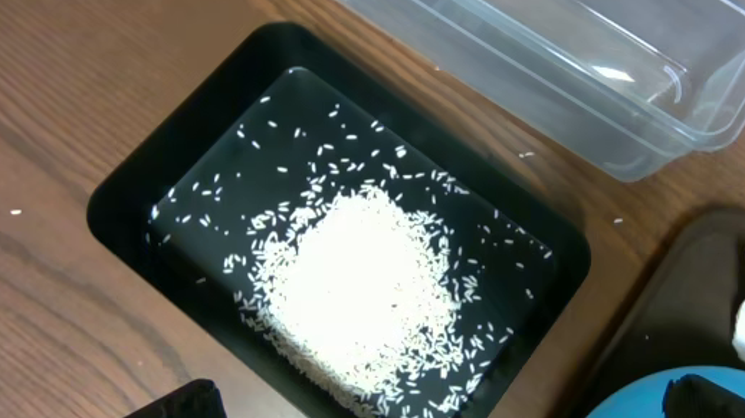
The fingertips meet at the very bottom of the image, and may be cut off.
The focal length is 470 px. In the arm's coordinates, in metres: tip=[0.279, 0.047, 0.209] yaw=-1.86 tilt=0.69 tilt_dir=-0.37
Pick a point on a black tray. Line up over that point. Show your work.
Black tray: pixel (138, 194)
Going straight down, the gripper lands at: (417, 366)
Offset right in the image ≈ -0.187 m
Offset up in the image ≈ 0.108 m
Image right, in the arm's axes = (cos(yaw), sin(yaw)) = (cos(-1.86), sin(-1.86)) = (-0.285, -0.958)
Image up, in the arm's axes = (-sin(yaw), cos(yaw)) = (0.958, -0.285)
Move = offset right · image right + offset up · image up = -0.187 · (-0.285, -0.958) + 0.108 · (0.958, -0.285) = (0.157, 0.148) m
Target = tip + move = (0.279, 0.047) + (0.157, 0.148) = (0.436, 0.195) m
Distance to move = √(0.157² + 0.148²) = 0.216 m
Lined up already (within 0.02 m)? 0.216 ≥ 0.02, so no
